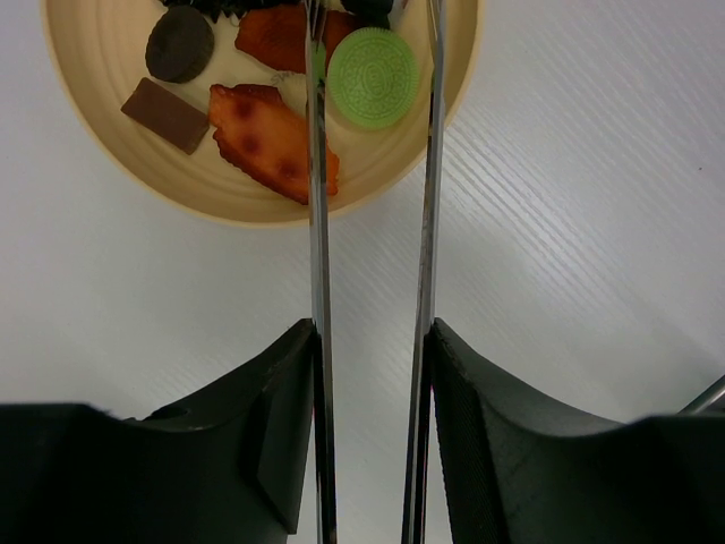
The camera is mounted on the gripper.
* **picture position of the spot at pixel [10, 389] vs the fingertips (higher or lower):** Lower.
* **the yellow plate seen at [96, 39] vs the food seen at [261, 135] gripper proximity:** The food.
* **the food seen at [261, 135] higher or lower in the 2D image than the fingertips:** Higher.
